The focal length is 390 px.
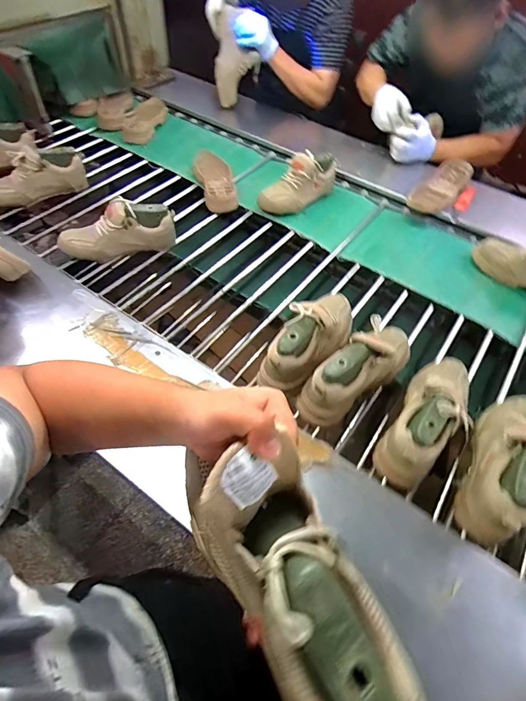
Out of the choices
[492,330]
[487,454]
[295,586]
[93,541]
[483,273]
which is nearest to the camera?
[295,586]

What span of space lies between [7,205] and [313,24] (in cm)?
131.8

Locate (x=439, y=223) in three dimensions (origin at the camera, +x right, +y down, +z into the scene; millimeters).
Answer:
(544, -393, 1192)

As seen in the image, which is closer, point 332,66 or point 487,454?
point 487,454

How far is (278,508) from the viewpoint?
304 millimetres

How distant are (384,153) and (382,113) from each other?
0.16m

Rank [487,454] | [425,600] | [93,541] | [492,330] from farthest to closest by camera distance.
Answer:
[93,541], [492,330], [487,454], [425,600]

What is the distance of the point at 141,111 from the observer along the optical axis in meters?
1.46

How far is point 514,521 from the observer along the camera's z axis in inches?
22.06

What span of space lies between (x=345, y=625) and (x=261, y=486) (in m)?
0.10

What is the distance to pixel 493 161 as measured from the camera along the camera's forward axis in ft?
4.61

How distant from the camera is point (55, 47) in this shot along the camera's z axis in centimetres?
142.2

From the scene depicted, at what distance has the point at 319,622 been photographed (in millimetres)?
227

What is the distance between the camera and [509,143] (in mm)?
1342

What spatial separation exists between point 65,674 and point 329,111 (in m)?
2.33

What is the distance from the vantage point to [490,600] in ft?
1.87

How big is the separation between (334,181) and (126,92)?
3.434ft

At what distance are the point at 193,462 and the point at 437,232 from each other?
1107mm

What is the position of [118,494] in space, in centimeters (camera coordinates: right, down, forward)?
(-52.3, 52.0, 139.5)

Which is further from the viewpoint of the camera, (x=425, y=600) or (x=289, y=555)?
(x=425, y=600)

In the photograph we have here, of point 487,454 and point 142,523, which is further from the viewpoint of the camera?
point 142,523

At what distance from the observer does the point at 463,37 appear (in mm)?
1197

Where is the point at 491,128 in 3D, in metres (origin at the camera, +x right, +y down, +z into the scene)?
(0.772, -0.750, 1.304)
